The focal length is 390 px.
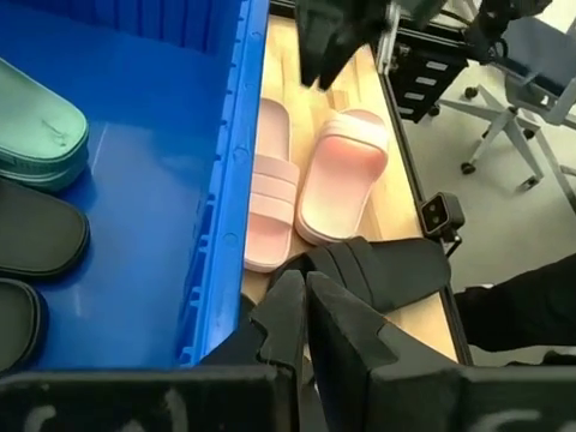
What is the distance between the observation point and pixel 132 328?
0.361 meters

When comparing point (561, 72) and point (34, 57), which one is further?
point (561, 72)

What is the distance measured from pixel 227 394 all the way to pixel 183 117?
0.507 meters

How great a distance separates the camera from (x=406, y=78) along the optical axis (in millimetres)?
840

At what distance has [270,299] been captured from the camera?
0.281 ft

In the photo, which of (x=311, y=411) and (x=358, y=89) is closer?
(x=311, y=411)

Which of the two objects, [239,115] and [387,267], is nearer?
[239,115]

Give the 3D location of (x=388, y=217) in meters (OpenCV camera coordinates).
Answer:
(0.134, 0.002, 0.529)

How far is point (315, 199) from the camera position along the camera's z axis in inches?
18.83

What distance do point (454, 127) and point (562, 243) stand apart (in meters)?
0.788

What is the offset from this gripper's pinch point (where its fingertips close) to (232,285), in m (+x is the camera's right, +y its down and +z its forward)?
(-0.036, 0.017, 0.101)

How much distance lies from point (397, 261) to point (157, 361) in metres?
0.282

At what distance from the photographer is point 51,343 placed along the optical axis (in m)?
0.331

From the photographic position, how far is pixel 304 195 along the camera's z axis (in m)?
0.480

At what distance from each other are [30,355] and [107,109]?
299 mm

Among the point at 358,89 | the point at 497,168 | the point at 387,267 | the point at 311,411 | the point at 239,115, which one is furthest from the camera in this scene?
the point at 497,168

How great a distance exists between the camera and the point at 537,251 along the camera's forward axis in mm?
1884

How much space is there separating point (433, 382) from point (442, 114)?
2406mm

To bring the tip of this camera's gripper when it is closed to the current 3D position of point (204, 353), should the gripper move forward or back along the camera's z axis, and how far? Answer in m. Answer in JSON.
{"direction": "forward", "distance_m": 0.078}

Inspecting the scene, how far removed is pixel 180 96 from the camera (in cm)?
51.7

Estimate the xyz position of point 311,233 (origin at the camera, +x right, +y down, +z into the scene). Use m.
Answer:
(0.026, 0.020, 0.451)

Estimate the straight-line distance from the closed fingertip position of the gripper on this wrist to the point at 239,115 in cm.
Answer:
19.0

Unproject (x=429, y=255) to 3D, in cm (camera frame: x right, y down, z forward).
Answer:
(17.2, 4.8, 48.3)

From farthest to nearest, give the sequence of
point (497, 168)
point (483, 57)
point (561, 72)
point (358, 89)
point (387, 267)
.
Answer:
point (497, 168) → point (561, 72) → point (483, 57) → point (358, 89) → point (387, 267)

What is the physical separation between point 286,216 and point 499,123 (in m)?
1.989

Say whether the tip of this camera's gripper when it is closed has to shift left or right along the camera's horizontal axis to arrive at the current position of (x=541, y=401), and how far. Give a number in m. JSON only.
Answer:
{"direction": "right", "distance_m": 0.018}

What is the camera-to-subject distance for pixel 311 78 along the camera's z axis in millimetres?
386
